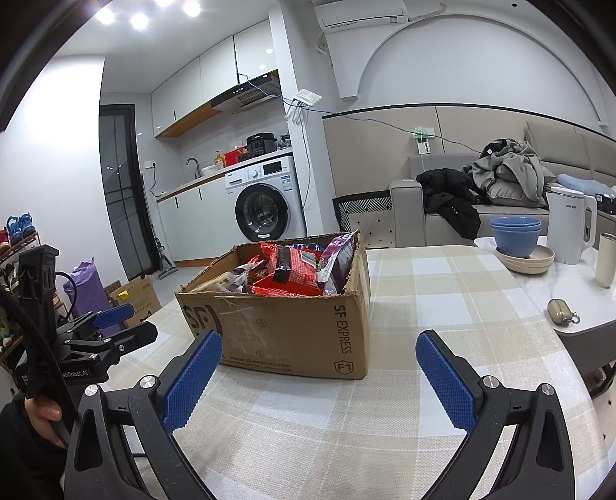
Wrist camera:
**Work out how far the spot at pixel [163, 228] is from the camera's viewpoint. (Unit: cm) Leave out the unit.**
270

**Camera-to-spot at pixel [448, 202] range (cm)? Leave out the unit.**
137

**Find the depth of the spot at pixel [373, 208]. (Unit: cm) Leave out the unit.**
232

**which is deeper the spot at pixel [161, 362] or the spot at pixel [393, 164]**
spot at pixel [393, 164]

